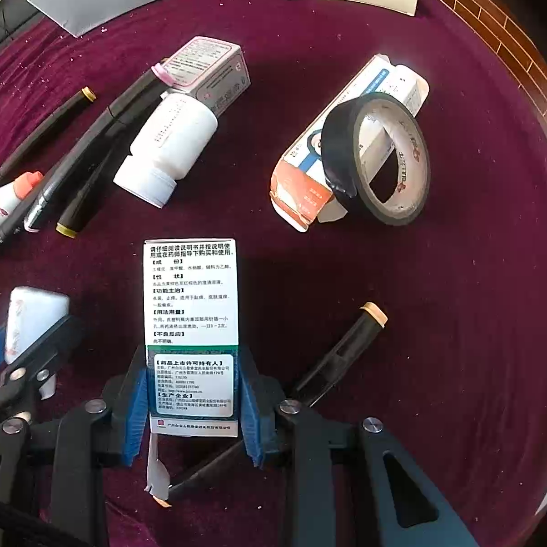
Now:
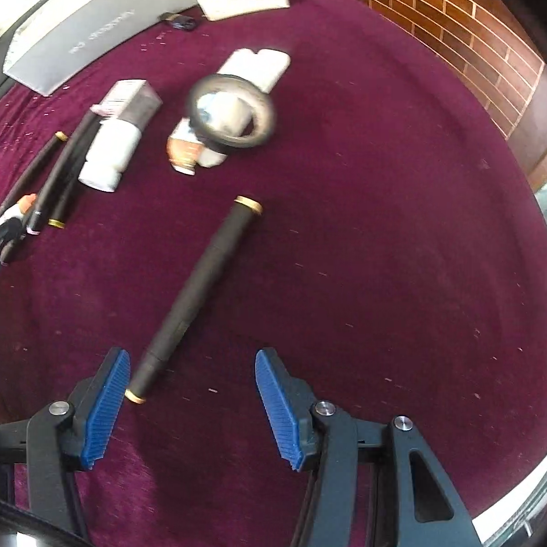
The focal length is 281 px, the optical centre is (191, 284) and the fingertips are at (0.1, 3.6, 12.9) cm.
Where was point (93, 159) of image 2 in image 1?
[141, 152]
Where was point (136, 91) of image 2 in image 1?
[225, 59]
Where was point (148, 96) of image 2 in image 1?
[238, 71]
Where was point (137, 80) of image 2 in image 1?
[222, 41]
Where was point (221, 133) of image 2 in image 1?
[368, 188]
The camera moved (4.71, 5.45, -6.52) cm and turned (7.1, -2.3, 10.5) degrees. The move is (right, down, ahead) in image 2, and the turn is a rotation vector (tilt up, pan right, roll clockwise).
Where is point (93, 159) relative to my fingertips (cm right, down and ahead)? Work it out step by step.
In image 1: (141, 152)
Lens distortion: too large to triangulate
Depth by eye ≈ 18.9 cm
Right of the camera ≈ -7.4 cm
Down from the camera ≈ -9.5 cm
Offset = (right, down, depth) − fingertips = (-7.4, -9.5, 18.9) − (0.1, 3.6, 12.9) = (-7.5, -13.1, 6.0) cm
Between the fingers? no
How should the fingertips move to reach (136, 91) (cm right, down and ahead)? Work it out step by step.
In image 1: (225, 59)
Lens distortion: too large to triangulate
Depth by eye ≈ 18.5 cm
Right of the camera ≈ -4.4 cm
Down from the camera ≈ -15.6 cm
Offset = (right, down, depth) − fingertips = (-4.4, -15.6, 18.5) − (0.1, 3.6, 12.9) = (-4.5, -19.2, 5.6) cm
Between the fingers? no
